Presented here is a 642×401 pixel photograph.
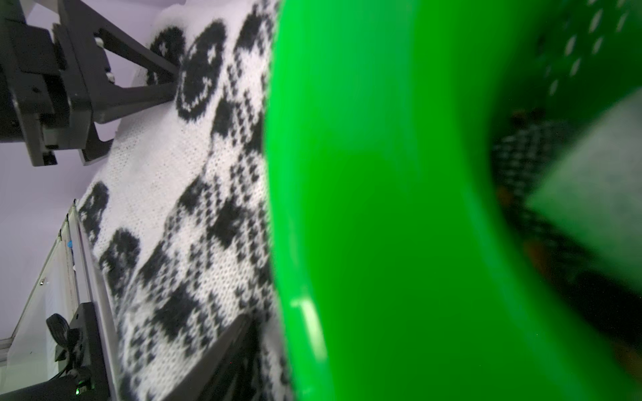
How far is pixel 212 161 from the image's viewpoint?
0.132 metres

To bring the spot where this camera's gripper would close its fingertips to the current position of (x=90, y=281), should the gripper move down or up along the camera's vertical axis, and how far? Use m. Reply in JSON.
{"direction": "down", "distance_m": 0.051}

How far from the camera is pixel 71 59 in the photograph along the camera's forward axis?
14.0 centimetres

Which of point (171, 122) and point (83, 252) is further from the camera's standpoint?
point (83, 252)

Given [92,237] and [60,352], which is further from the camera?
[60,352]

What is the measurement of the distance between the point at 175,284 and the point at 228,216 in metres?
0.050

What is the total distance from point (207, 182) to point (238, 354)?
0.286ft

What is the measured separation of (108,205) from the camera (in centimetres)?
19.2

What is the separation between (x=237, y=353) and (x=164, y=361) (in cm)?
6.9

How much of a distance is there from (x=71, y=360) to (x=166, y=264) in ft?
0.751

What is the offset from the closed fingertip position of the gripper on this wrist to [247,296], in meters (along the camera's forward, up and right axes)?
(0.002, 0.011, -0.031)

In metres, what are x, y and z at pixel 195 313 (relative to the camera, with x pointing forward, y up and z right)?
(0.112, -0.054, -0.061)

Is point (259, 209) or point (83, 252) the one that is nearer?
point (259, 209)

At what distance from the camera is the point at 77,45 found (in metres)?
0.144

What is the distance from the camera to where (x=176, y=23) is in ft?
0.645

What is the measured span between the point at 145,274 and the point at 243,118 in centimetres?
11.2

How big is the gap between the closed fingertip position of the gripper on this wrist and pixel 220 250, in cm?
5.8

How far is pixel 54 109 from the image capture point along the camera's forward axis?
0.139 metres

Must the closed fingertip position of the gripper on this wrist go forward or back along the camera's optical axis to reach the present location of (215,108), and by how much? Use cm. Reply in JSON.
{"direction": "forward", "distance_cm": 4.6}

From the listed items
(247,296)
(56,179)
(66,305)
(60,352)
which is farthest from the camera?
(56,179)

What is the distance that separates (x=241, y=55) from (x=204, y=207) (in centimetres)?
8.6

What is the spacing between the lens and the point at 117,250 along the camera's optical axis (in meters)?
0.169

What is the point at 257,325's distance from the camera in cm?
9.0

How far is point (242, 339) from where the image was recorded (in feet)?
0.270

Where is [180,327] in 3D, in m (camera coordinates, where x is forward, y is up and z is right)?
(0.115, -0.063, -0.070)

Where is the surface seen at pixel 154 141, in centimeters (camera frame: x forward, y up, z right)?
(17.7, 4.1, -12.9)

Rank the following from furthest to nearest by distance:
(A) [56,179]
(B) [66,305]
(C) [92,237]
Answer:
(A) [56,179] > (B) [66,305] > (C) [92,237]
